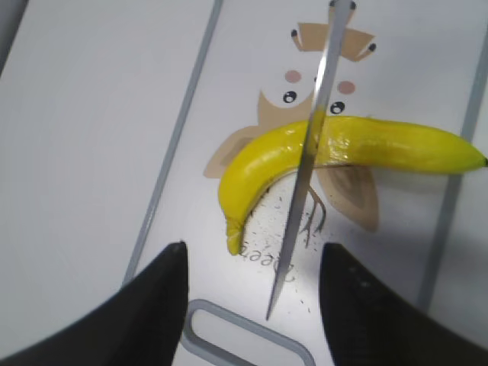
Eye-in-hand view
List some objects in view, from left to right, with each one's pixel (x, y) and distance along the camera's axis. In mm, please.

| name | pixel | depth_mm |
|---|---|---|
| white cutting board | [92, 91] | 351 |
| yellow banana | [276, 153] | 261 |
| gray knife | [328, 64] | 288 |
| white cutting board | [421, 69] | 271 |

